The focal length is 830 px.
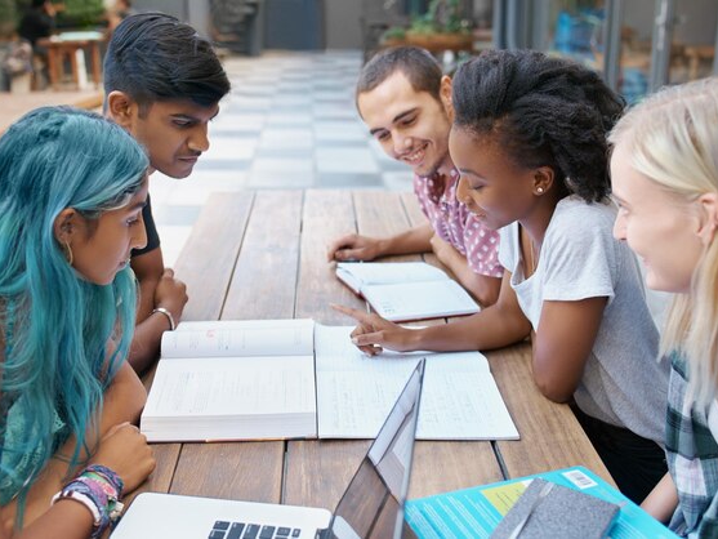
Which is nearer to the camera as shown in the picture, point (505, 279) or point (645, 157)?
point (645, 157)

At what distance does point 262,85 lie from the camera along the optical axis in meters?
9.87

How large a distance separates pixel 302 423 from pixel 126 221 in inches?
14.6

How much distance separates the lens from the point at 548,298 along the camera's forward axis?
1.31m

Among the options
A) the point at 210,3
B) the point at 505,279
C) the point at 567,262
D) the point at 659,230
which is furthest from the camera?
the point at 210,3

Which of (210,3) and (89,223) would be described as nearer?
(89,223)

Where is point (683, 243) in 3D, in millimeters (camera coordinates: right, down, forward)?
(350, -28, 893)

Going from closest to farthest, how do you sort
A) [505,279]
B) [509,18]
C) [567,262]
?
[567,262] → [505,279] → [509,18]

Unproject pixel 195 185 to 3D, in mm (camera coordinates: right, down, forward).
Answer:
(-965, -497, 4874)

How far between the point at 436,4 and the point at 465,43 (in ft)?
4.34

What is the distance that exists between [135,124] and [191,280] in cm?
40

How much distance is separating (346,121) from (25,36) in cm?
414

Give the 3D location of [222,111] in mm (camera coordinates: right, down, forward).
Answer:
(-1295, -1497, 7841)

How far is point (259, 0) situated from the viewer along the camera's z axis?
1361 cm

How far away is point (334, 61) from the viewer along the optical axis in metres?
12.9

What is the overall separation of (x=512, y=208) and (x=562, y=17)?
5661 millimetres

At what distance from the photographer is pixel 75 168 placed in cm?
99

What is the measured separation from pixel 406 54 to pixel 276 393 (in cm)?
107

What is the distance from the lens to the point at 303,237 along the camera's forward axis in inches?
87.2

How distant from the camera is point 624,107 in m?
1.40

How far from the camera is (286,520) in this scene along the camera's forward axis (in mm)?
962

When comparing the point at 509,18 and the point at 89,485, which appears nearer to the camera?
the point at 89,485

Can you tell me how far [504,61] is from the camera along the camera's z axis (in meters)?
1.37
